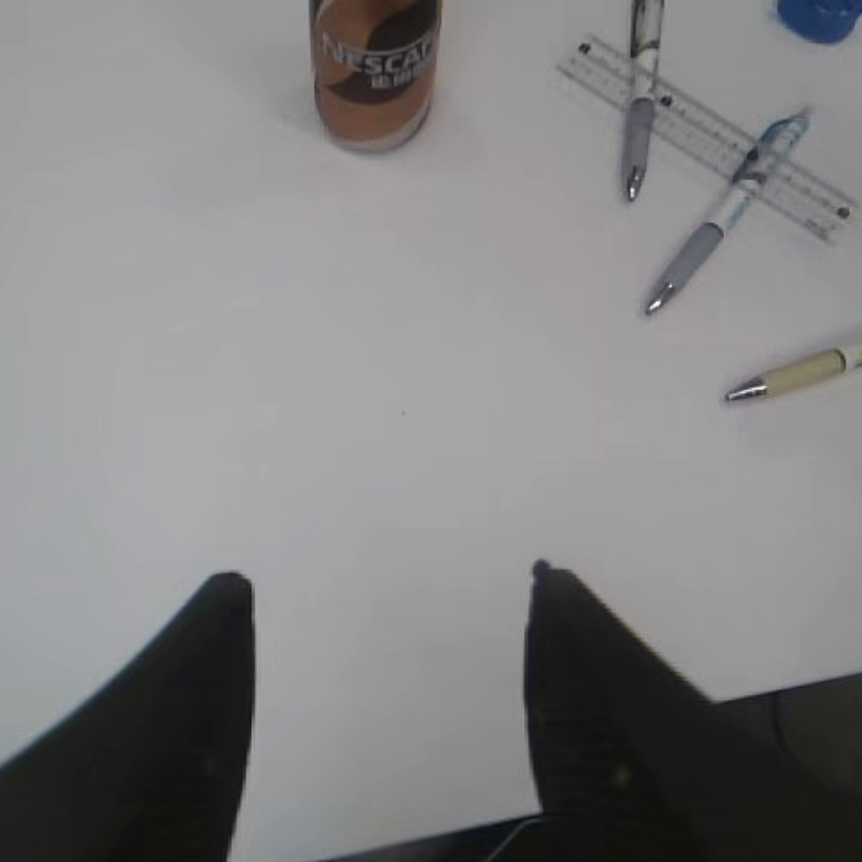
With respect to the gripper tips, the lateral displacement of the ruler is 11.1 cm to the right.
To be aimed dead at the ruler, I should move in my camera view up.
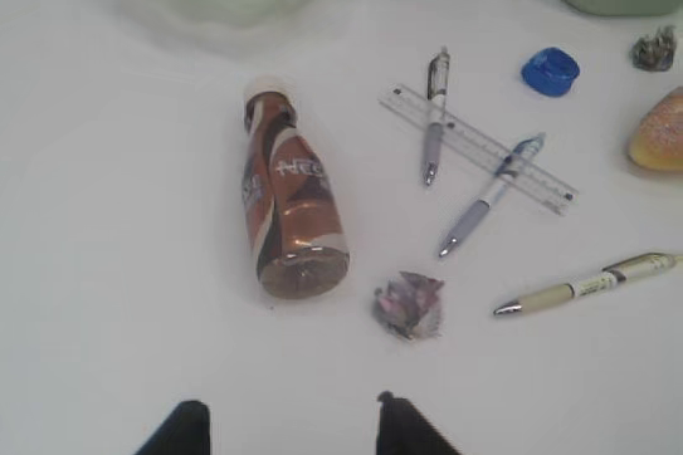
With respect to the gripper tips, the lateral displacement of the bottle @ column 299, row 250 is 0.6 cm to the right.
To be aimed dead at the white cap, I should move in my camera view up.
